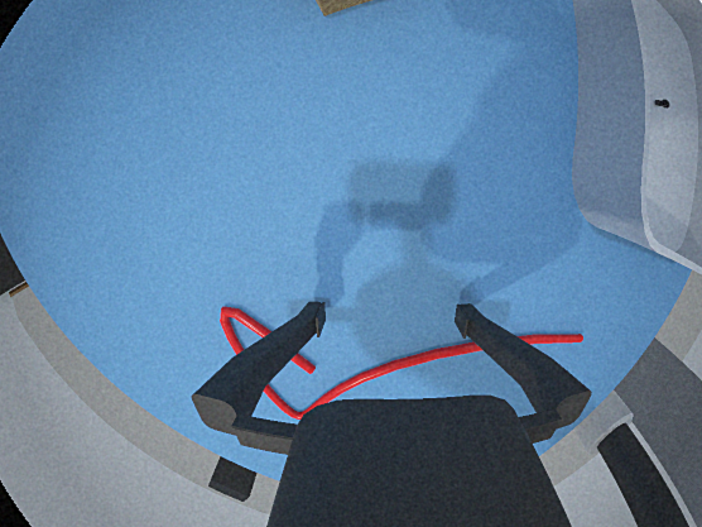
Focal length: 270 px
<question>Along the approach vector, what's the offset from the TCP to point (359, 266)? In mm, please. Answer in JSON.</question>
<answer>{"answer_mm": 6}</answer>
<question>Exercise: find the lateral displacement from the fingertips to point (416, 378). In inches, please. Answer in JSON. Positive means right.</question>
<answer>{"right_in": 0.8}</answer>
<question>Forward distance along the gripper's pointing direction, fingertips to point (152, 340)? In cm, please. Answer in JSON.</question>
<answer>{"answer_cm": 0.9}</answer>
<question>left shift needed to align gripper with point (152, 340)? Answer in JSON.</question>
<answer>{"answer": true}</answer>
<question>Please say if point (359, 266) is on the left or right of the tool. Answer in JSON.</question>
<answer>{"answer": "left"}</answer>
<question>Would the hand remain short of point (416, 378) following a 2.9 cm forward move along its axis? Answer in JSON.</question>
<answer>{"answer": false}</answer>
